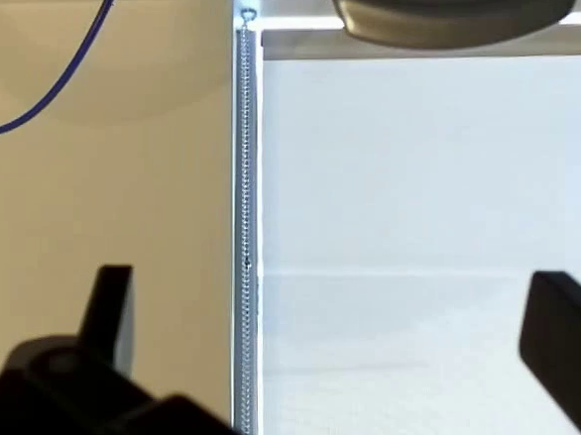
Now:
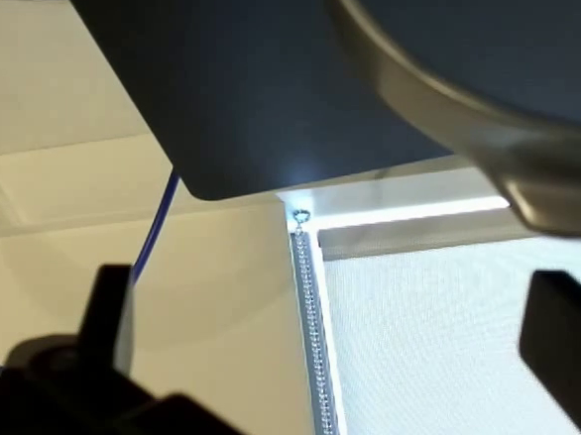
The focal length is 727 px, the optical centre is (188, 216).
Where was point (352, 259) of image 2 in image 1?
[291, 60]
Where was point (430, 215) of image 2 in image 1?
hidden
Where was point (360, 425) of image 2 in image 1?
[274, 210]
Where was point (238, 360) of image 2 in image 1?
[173, 143]
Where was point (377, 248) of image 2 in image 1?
[314, 53]
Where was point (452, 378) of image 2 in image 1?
[360, 177]
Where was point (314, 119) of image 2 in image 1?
out of view
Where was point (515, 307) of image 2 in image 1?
[426, 120]
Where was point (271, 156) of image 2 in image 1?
out of view
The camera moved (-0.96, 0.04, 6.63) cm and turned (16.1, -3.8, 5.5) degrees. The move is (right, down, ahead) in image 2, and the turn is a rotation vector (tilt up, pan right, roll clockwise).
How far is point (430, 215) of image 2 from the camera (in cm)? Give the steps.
In image 1: hidden, so can't triangulate
Depth ≈ 84.3 cm
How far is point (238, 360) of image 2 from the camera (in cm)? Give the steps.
In image 1: (173, 143)
Lens distortion: small
With the camera's turn undone = (173, 143) rotated by (-16.1, 3.8, -5.5) degrees = (225, 348)
Disparity in x = 225 - 238 = -13 px
Pixels from centre = 225 - 188 = 37 px
Depth = (focal length * move right - pixels from centre * move ahead) / disparity = (727 * (-0.96) - 37 * 6.63) / (-13) = (-697.92 - 245.31) / (-13) = -943.23 / (-13) = 72.6 cm
